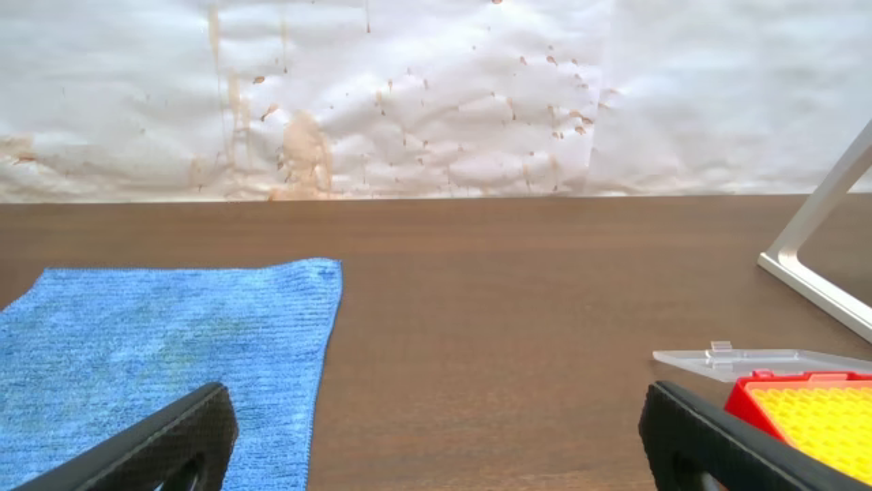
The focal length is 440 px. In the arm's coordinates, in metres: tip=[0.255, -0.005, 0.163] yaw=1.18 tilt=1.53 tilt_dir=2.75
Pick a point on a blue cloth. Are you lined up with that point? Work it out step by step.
Blue cloth: pixel (119, 336)
Going straight down, the gripper lands: below the image
Offset right in the image ~ -0.265 m
Offset up in the image ~ 0.199 m
Image right, in the arm's axes = (cos(yaw), sin(yaw)) = (cos(1.18), sin(1.18)) = (0.381, 0.925)
Image up, in the arm's axes = (-sin(yaw), cos(yaw)) = (-0.925, 0.381)
Move = offset right * image right + offset up * image up = -0.265 * (0.381, 0.925) + 0.199 * (-0.925, 0.381) = (-0.285, -0.169) m
New position = tip + move = (0.255, -0.005) + (-0.285, -0.169) = (-0.030, -0.174) m
Length of the move = sqrt((-0.285)**2 + (-0.169)**2) = 0.331 m
Lined up (within 0.02 m)? 0.331 >= 0.02, so no
